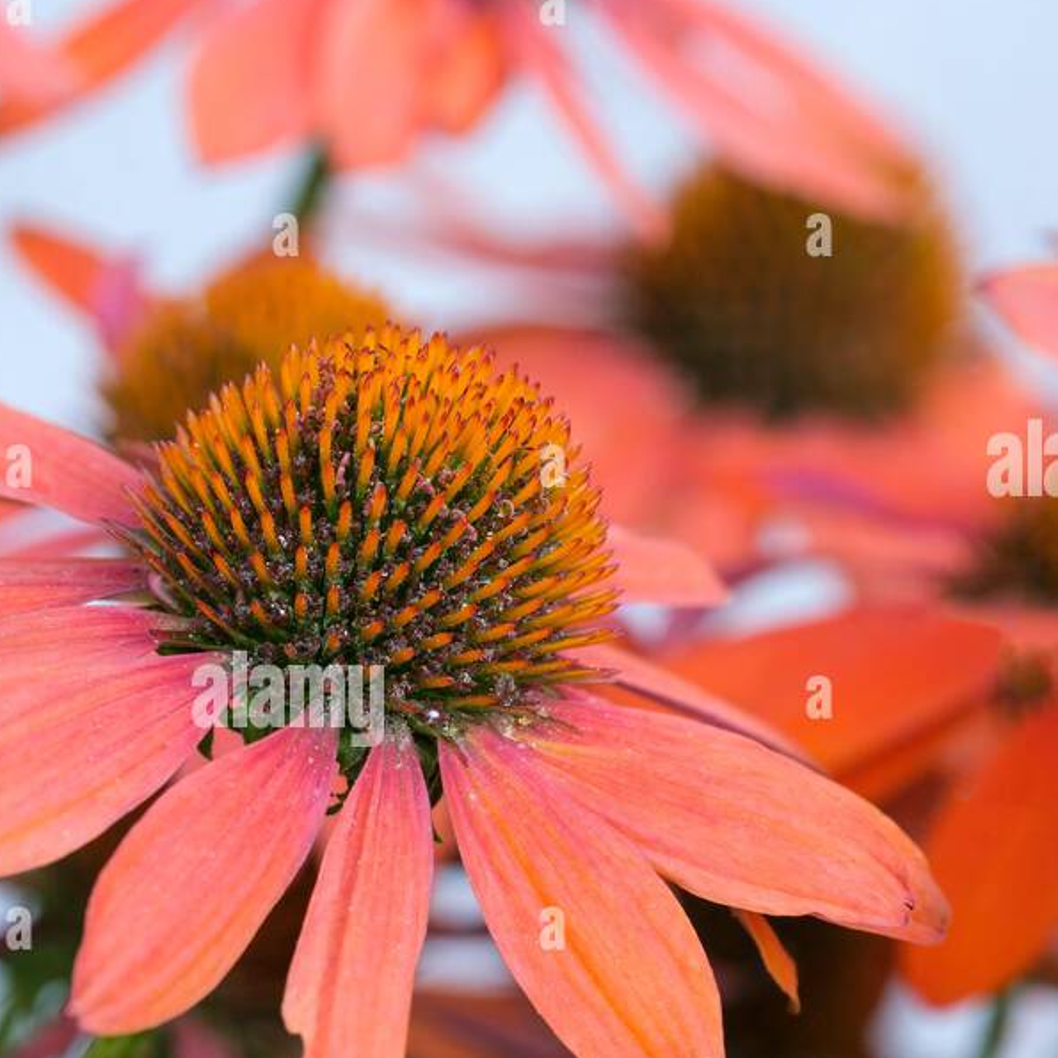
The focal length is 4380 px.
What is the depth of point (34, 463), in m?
0.309
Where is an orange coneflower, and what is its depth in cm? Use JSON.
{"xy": [296, 596], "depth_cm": 30.2}
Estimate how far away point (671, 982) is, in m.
0.282
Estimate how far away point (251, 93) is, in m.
0.425
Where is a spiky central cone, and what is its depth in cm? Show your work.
Location: (386, 530)
Opposite edges: (153, 472), (614, 591)
Apparent size = √((614 − 153)² + (591 − 472)²) = 476 px
Actual size ≈ 3.3 cm
Distance = focal length × actual size ÷ apparent size = 4380 × 3.3 ÷ 476 = 30.4 cm
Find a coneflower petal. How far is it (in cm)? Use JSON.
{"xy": [361, 952], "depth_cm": 28.0}
